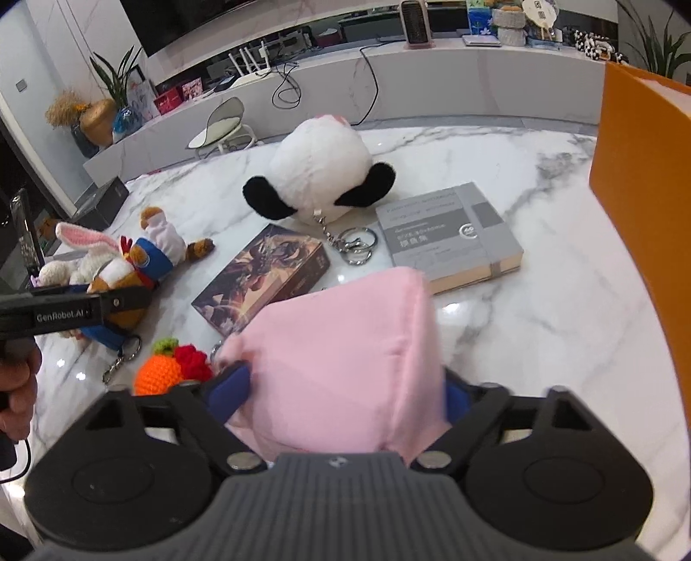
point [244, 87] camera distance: 120.9 centimetres
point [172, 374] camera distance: 16.7 centimetres
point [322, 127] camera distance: 22.9 centimetres
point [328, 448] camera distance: 9.5 centimetres
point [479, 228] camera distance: 19.3 centimetres
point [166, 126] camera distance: 144.3 centimetres
